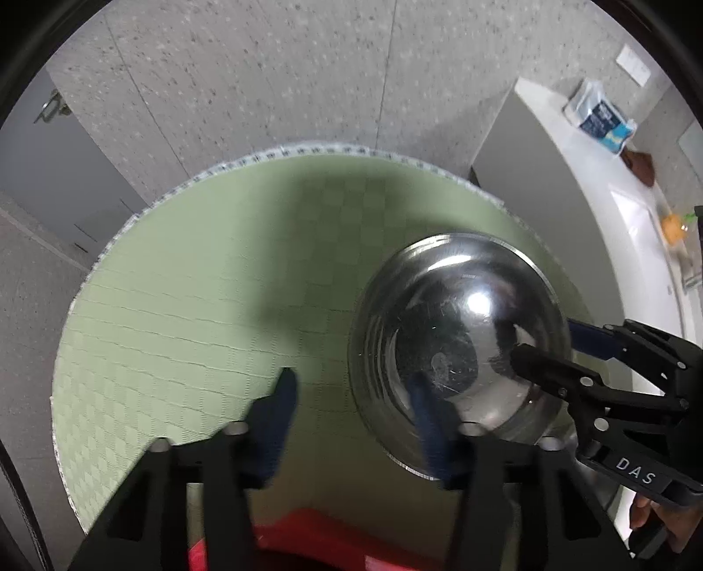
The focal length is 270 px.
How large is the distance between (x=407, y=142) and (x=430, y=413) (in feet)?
1.682

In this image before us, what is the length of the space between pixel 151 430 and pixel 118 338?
2.96 inches

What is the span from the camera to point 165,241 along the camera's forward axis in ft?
0.581

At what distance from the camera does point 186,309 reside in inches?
6.50

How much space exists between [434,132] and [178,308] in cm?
49.9

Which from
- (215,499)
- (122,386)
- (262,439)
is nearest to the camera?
(215,499)

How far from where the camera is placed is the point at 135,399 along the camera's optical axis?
0.145m

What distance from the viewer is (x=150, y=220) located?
0.589 ft

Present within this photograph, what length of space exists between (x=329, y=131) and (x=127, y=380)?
1.555 feet

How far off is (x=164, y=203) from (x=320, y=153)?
14.0 centimetres

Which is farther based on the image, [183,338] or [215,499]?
[183,338]

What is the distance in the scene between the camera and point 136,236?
17.6cm

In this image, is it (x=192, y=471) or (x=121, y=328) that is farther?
(x=121, y=328)

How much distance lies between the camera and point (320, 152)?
201 millimetres

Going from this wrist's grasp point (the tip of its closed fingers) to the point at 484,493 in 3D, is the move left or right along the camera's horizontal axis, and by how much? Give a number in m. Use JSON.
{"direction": "right", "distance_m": 0.031}

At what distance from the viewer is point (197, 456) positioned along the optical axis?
0.060 meters

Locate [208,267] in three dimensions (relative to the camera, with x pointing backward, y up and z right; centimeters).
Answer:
(-17.4, 2.4, -10.0)

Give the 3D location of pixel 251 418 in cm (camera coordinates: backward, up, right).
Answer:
(-7.9, -3.8, -3.2)

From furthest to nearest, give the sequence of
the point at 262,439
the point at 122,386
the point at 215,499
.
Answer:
the point at 122,386 > the point at 262,439 > the point at 215,499

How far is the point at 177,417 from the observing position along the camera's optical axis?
14.5 cm

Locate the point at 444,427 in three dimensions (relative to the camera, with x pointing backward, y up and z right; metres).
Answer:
(-0.074, -0.039, 0.029)

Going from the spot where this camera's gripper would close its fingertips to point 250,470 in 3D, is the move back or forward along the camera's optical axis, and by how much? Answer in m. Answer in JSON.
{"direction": "back", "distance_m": 0.069}

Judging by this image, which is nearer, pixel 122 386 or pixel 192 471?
pixel 192 471

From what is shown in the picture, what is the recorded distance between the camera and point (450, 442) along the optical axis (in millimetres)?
68

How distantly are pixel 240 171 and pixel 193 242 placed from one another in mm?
69

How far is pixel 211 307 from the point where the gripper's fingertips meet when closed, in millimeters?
104

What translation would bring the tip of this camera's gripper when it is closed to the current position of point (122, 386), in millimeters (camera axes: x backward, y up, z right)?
(-16, -30, -172)
